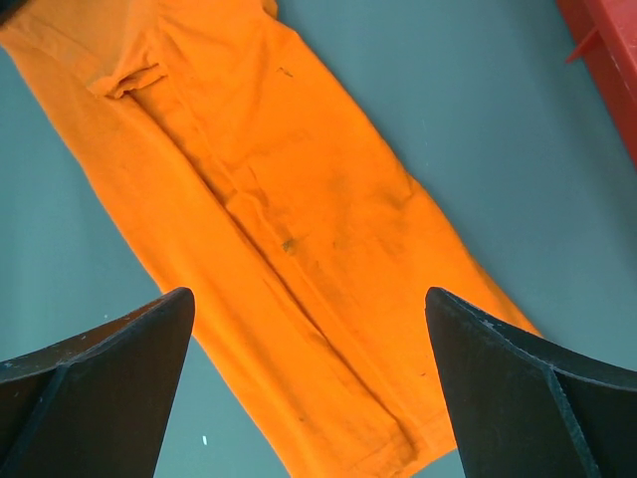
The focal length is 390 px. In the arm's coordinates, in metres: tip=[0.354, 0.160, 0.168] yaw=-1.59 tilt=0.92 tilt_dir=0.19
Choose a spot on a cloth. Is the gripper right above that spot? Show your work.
Cloth: pixel (280, 199)
Where the gripper would land: (363, 272)
Gap right in the image ≈ -0.065 m
Gap up in the image ≈ 0.056 m
Image right, in the arm's axes = (cos(yaw), sin(yaw)) = (cos(-1.59), sin(-1.59)) = (-0.019, -1.000)
Image up, in the arm's axes = (-sin(yaw), cos(yaw)) = (1.000, -0.019)
Move = gap right × image right + gap up × image up = -0.065 × (-0.019, -1.000) + 0.056 × (1.000, -0.019) = (0.057, 0.064) m
New position = tip + move = (0.354, 0.160) + (0.057, 0.064) = (0.411, 0.224) m
Distance to move = √(0.057² + 0.064²) = 0.086 m
Lined up (within 0.02 m)? 0.086 ≥ 0.02, so no
